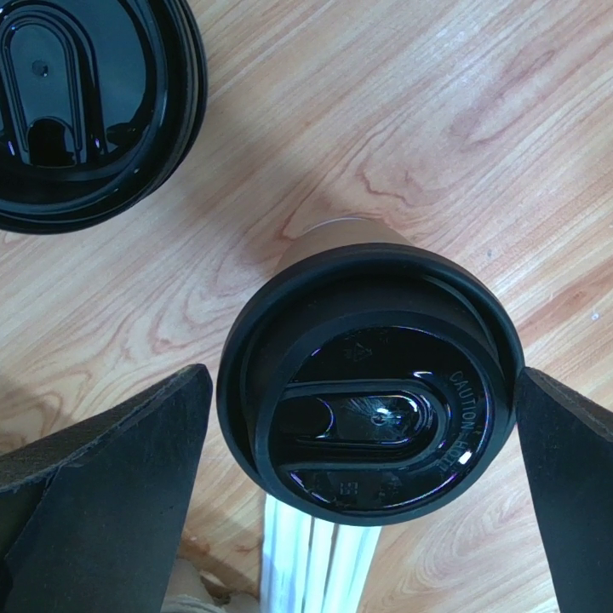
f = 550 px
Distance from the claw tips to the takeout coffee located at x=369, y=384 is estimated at 0.4 in.
